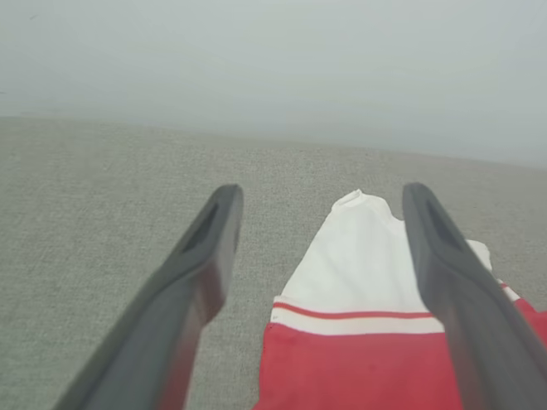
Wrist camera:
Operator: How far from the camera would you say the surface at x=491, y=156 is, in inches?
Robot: 24.8 in
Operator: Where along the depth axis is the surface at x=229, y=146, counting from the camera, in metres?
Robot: 0.428 m
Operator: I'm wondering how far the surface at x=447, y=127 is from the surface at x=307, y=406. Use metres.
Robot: 0.503 m
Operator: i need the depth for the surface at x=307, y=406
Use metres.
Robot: 0.222 m
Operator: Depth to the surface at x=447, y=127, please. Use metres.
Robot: 0.596 m
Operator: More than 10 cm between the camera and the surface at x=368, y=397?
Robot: Yep
